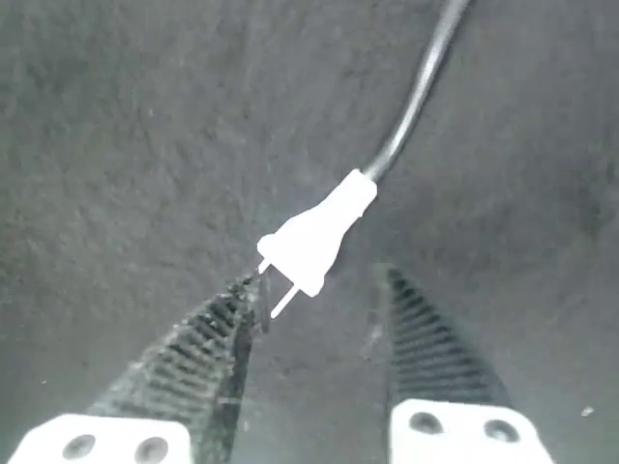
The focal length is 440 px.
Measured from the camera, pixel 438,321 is 4 inches away.
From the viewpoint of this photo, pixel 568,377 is 6 inches away.
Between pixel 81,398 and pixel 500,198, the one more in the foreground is pixel 500,198.
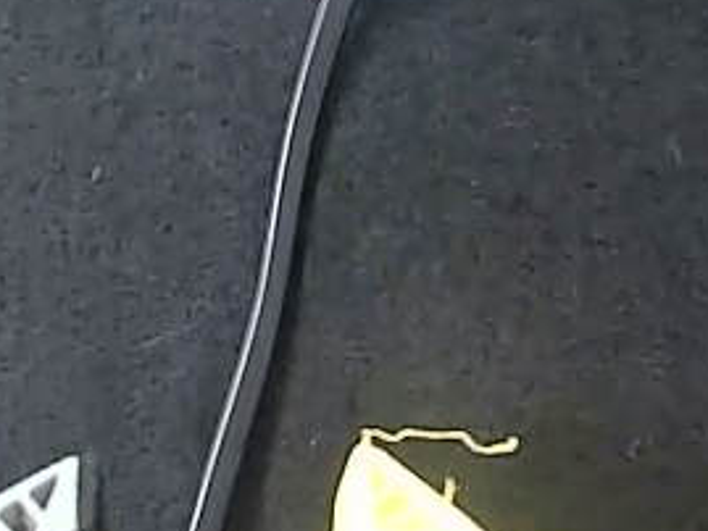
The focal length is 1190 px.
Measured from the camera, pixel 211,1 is 8 inches away.
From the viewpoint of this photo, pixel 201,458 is 7 inches away.
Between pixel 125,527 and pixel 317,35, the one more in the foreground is pixel 125,527.
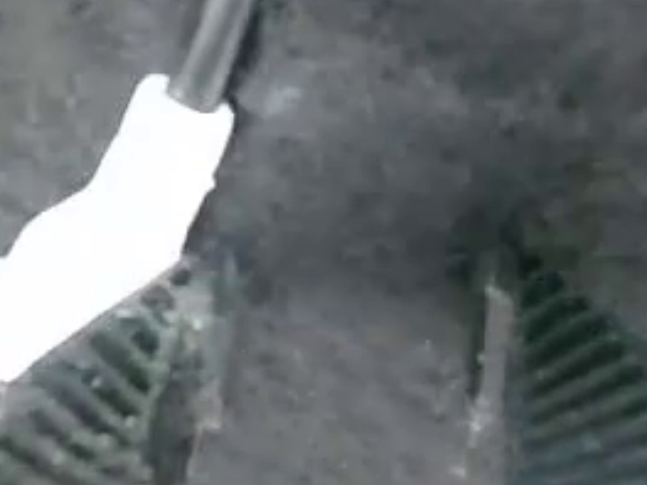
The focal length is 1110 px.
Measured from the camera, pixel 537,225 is 4 inches away.
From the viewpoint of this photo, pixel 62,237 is 5 inches away.
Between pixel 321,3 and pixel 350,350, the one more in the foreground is pixel 321,3.
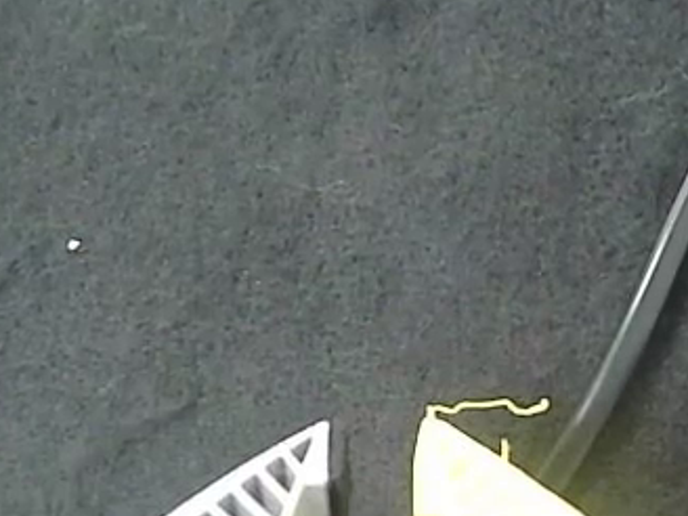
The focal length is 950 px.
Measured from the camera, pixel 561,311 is 6 inches away.
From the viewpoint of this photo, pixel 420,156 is 6 inches away.
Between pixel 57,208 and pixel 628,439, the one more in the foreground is pixel 628,439.
